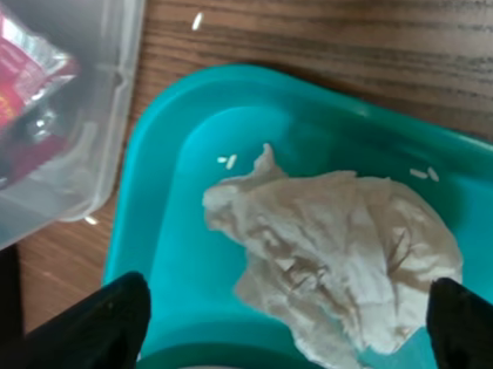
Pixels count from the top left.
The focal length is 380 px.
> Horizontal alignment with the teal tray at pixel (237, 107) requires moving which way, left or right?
left
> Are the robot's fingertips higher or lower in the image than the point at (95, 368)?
higher
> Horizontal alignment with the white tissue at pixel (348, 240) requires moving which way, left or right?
right
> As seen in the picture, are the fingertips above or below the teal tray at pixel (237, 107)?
below
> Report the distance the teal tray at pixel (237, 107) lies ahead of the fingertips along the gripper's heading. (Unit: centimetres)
6.9 cm
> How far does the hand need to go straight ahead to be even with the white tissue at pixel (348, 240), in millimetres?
8 mm
